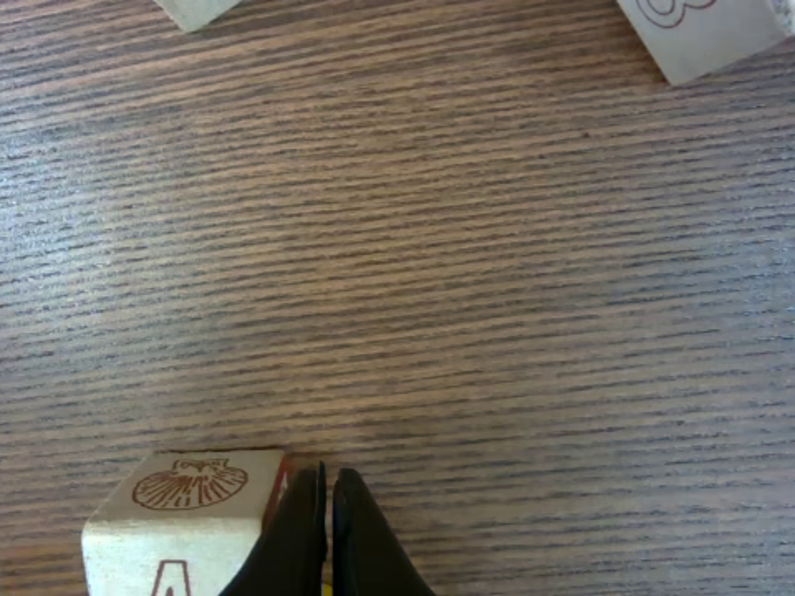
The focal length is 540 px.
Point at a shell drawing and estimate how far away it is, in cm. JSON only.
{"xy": [197, 482], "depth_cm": 9.9}
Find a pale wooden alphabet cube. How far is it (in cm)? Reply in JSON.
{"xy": [173, 530], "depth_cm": 8.5}
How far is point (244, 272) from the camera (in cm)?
10.9
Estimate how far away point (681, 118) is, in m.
0.10
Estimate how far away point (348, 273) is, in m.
0.11
